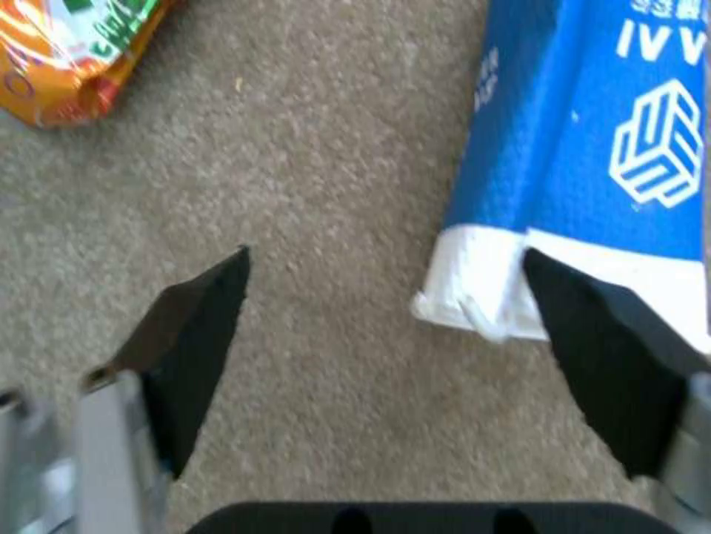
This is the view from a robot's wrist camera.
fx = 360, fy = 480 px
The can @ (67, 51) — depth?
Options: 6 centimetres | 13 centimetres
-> 13 centimetres
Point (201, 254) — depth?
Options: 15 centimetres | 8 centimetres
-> 15 centimetres
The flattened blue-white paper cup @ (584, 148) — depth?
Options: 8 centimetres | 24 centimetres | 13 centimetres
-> 13 centimetres
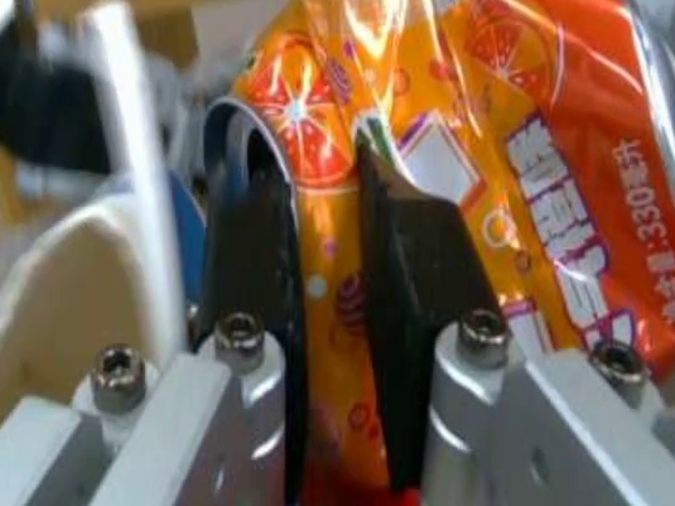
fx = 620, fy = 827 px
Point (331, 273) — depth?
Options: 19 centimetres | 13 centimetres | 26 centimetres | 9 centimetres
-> 13 centimetres
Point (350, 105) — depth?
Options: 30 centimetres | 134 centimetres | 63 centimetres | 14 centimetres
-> 14 centimetres
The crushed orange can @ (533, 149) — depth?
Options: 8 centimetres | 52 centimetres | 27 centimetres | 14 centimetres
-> 14 centimetres
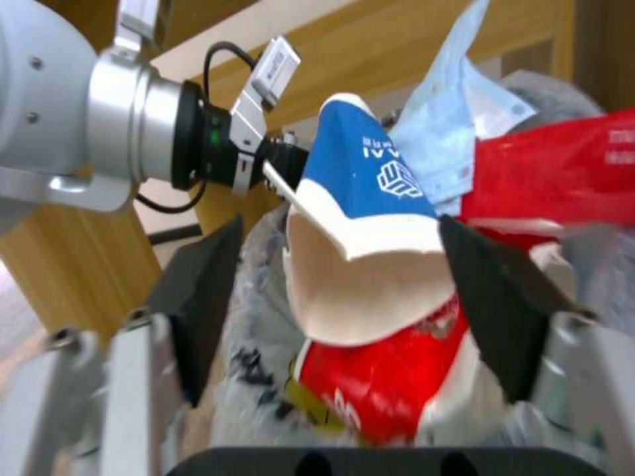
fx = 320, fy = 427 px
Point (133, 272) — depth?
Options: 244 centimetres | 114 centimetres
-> 114 centimetres
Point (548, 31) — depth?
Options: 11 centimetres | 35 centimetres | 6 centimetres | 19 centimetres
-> 35 centimetres
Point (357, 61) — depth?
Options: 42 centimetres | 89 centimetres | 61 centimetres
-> 42 centimetres
